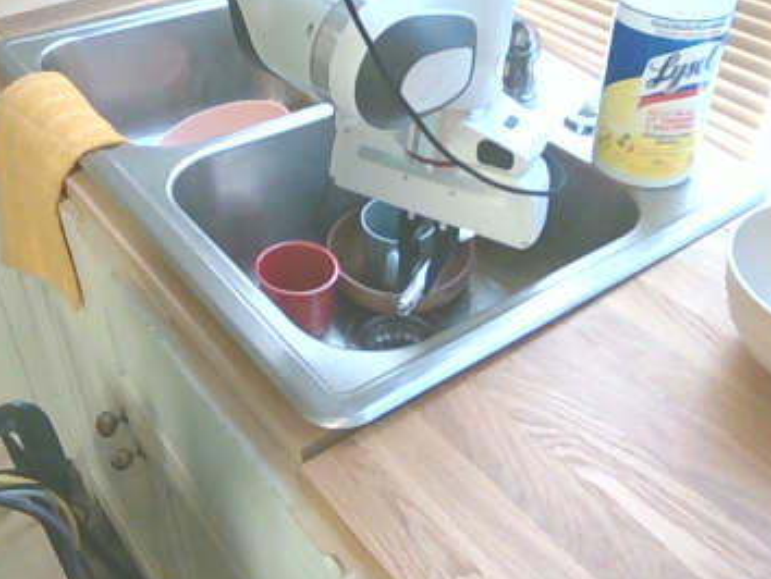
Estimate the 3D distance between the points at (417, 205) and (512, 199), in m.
0.093
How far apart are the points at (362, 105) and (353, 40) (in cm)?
4.4
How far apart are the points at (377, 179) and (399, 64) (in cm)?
20.8
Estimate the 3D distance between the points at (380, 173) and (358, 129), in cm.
4.4
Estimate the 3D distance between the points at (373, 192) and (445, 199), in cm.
7.2
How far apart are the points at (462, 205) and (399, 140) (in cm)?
8.1
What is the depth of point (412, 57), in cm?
56.9
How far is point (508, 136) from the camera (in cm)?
68.3
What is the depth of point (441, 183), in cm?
73.6
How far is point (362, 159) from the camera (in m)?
0.763
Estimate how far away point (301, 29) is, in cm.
60.1
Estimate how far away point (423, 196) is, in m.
0.752
